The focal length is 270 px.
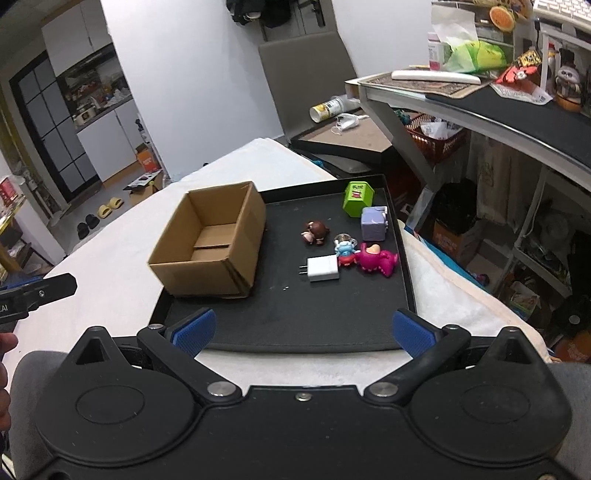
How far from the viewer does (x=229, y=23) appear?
122.7 cm

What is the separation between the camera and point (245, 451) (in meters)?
0.038

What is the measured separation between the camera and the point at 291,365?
333 mm

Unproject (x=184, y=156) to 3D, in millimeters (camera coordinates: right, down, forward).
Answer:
(-765, -564, 1597)

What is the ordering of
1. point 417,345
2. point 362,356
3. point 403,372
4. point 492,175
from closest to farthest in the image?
point 403,372
point 417,345
point 362,356
point 492,175

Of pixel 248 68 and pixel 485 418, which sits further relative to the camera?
pixel 248 68

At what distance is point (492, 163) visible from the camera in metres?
0.526

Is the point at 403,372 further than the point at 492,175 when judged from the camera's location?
No

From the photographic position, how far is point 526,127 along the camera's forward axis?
0.745 ft

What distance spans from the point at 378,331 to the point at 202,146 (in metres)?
1.664

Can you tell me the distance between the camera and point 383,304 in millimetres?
364

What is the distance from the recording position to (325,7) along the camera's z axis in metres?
0.848

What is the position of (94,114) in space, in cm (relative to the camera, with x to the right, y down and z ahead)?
(-204.6, -126.6, 189.1)

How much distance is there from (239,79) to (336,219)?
1.482m

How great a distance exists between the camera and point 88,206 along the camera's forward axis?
2111 mm

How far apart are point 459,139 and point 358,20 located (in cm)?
63.7

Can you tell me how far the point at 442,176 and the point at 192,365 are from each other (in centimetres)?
82.2

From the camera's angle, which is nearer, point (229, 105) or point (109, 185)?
point (229, 105)

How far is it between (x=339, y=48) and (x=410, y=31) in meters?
0.348

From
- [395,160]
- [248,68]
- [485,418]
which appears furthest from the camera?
[248,68]

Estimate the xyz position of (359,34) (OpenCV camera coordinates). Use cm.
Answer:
(21.7, -81.5, 82.5)

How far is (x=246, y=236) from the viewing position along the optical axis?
423mm

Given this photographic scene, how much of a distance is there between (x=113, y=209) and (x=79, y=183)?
4.603ft
